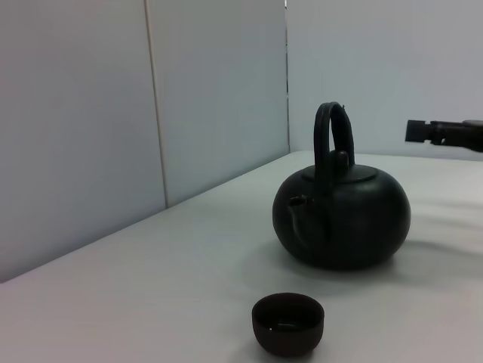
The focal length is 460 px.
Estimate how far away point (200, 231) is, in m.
0.564
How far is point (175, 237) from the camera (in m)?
0.548
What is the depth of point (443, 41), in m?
0.763
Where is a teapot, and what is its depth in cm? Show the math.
Pixel: (341, 211)
Endpoints: (298, 171), (409, 226)
Apparent span = √((409 - 298)² + (226 - 171)²) = 124 px
Real span ≈ 11.6 cm
Depth = focal length · real span / apparent span = 460 · 11.6 / 124 = 43.0 cm
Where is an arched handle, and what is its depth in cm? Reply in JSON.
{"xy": [333, 110], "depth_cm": 43.7}
